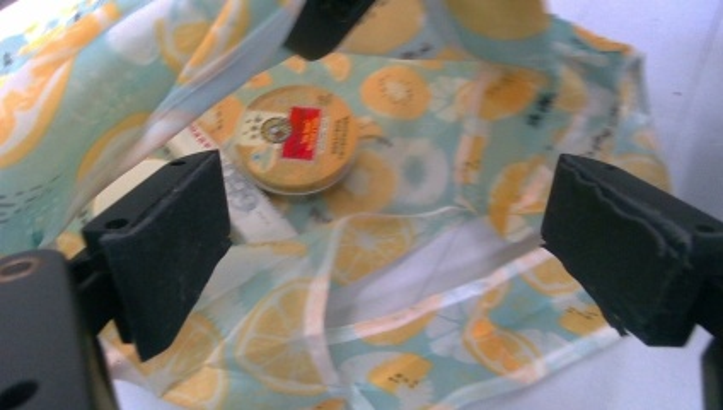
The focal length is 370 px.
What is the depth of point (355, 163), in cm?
23.2
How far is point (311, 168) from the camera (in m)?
0.204
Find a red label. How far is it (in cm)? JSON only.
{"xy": [294, 139], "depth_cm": 21.2}
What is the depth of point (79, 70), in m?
0.109
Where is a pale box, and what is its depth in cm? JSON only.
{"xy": [249, 216], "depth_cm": 20.8}
